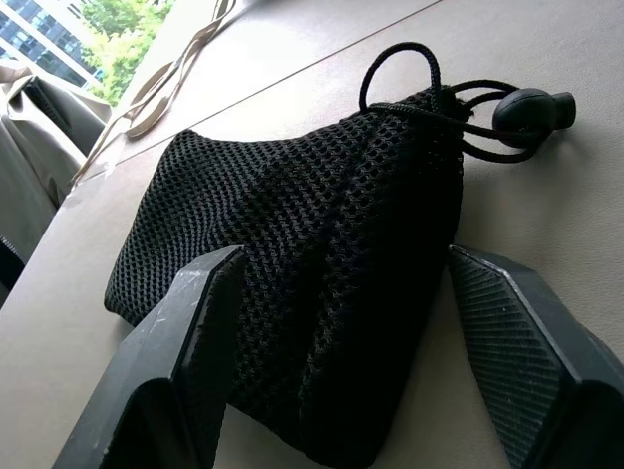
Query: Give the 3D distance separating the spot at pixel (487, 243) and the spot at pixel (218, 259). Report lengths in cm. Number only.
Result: 6.9
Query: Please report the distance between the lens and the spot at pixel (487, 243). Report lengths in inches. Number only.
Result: 4.0
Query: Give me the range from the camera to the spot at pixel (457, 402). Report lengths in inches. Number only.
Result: 3.4
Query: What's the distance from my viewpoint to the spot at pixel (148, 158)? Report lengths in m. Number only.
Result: 0.299
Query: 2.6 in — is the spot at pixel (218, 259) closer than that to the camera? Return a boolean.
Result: False
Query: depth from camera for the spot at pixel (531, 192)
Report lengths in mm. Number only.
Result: 102
